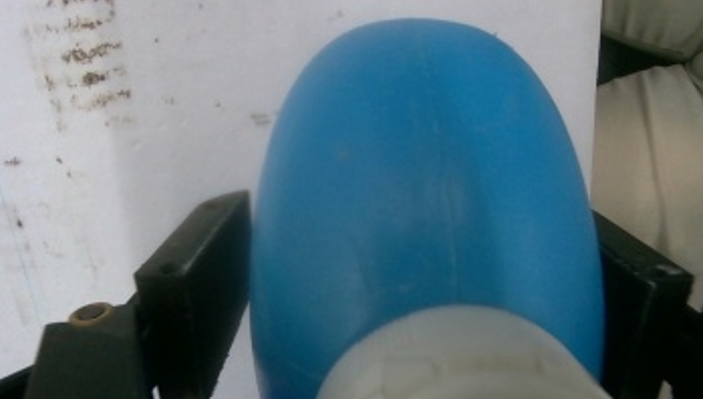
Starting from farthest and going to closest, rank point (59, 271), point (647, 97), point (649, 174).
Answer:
point (647, 97) → point (649, 174) → point (59, 271)

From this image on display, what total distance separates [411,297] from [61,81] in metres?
0.213

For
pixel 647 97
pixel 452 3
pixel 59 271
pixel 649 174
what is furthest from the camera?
pixel 647 97

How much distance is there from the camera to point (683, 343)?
74 millimetres

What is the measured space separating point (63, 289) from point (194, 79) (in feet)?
0.437

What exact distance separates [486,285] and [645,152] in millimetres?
344

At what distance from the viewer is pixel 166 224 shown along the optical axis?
0.727 feet

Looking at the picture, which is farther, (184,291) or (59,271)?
(59,271)

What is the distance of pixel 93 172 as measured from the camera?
21.5 centimetres

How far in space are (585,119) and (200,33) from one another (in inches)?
7.36

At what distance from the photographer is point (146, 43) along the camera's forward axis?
7.94 inches

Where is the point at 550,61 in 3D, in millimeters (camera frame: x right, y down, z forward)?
(93, -65, 207)

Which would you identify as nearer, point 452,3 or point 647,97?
point 452,3

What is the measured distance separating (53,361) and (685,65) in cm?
47.3

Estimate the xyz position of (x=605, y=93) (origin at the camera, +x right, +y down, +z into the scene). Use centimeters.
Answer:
(21.7, -9.1, 37.7)

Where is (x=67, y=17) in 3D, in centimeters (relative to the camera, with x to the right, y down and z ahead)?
(-13.0, -8.3, 19.8)

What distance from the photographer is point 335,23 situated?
7.92 inches

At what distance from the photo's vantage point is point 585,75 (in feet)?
0.683

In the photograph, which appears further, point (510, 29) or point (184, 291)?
point (510, 29)

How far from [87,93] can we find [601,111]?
368 millimetres

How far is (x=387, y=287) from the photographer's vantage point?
0.225 ft

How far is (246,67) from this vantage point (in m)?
0.205

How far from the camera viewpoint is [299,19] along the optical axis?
201 millimetres
